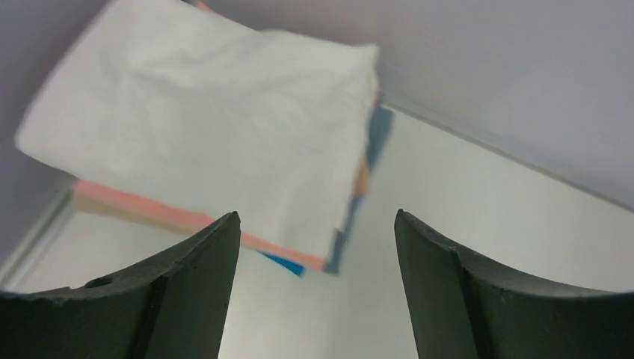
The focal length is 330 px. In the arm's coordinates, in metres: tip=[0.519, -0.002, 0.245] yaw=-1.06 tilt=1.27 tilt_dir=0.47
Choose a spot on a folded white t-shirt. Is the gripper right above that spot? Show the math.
Folded white t-shirt: pixel (217, 127)
Where the gripper would land: (296, 263)
Error right in the picture ≈ -0.077 m
Error up in the picture ≈ 0.116 m
Picture right, in the arm's axes = (cos(yaw), sin(yaw)) = (cos(-1.06), sin(-1.06)) = (0.489, -0.872)
Picture up, in the arm's axes = (-sin(yaw), cos(yaw)) = (0.872, 0.489)
Move = error right × picture right + error up × picture up = -0.077 × (0.489, -0.872) + 0.116 × (0.872, 0.489) = (0.063, 0.124) m
New position = tip + move = (0.519, -0.002) + (0.063, 0.124) = (0.582, 0.122) m
Length of the move = √(0.063² + 0.124²) = 0.139 m
Lined up (within 0.02 m)? 0.139 ≥ 0.02, so no
